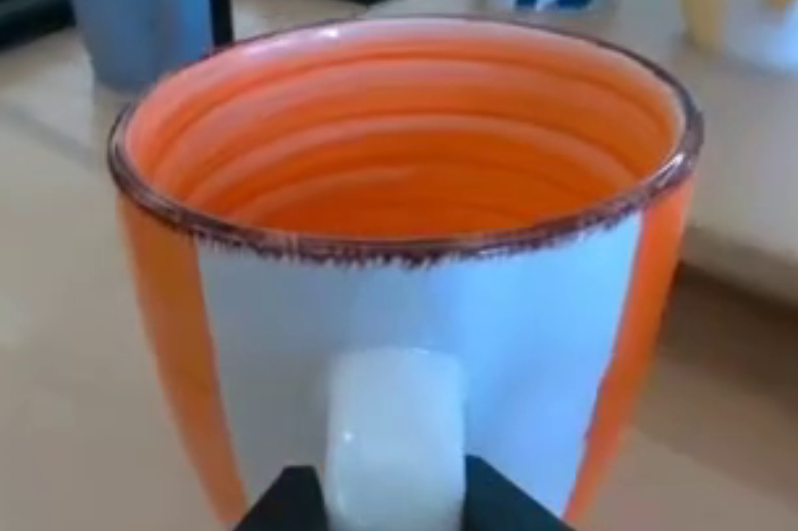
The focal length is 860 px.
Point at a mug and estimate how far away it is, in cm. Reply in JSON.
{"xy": [401, 179], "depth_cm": 16.6}
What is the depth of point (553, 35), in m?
0.149
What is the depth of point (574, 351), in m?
0.116
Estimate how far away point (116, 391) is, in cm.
25.9
